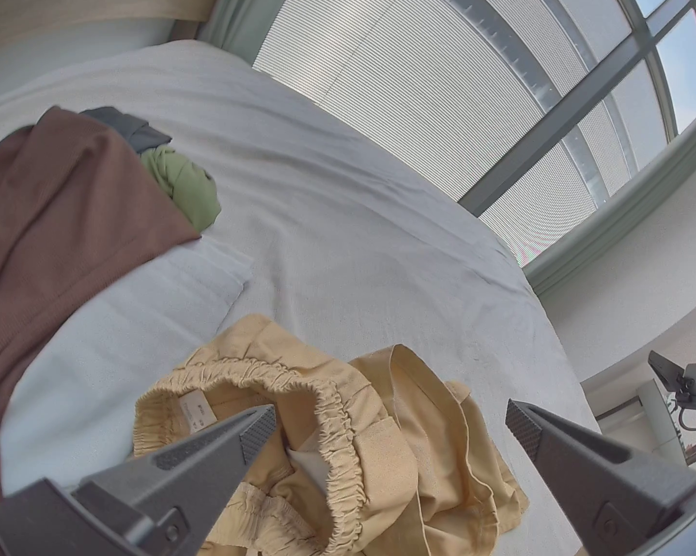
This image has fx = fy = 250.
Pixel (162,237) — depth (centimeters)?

20.3 cm

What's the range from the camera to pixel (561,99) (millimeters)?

881 mm

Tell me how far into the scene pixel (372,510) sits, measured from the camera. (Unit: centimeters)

10.8 cm

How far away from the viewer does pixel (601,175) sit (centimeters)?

105.0 cm

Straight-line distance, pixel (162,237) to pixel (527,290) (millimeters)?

1373 mm

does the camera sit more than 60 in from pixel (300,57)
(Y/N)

N

